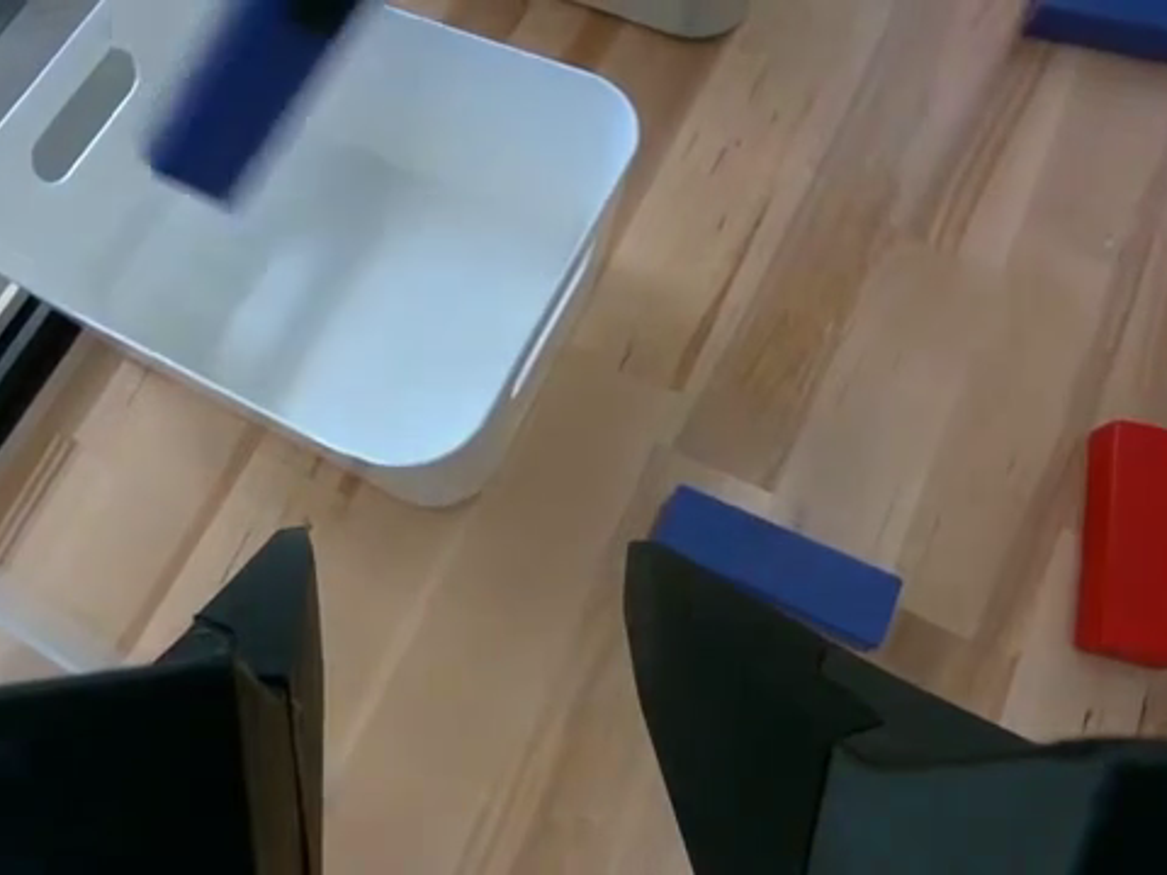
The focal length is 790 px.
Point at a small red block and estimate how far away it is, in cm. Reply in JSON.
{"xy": [1139, 509], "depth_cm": 24.6}
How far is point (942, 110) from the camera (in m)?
0.32
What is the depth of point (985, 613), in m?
0.26
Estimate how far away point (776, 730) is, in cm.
6.5
